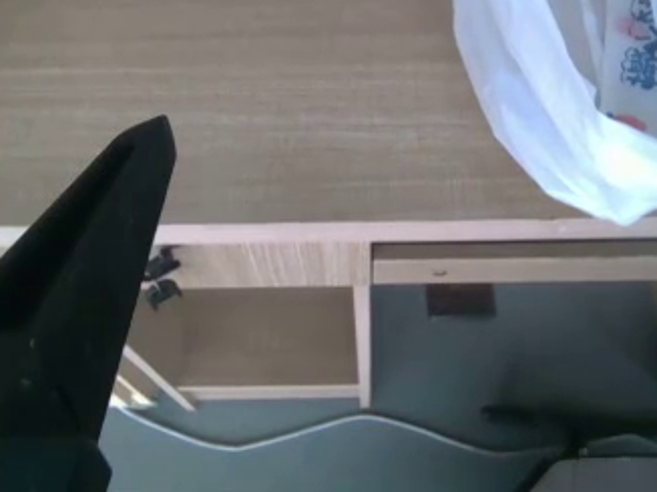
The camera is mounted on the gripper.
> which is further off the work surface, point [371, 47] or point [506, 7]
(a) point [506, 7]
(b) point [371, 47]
a
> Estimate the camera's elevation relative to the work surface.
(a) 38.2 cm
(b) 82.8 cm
a
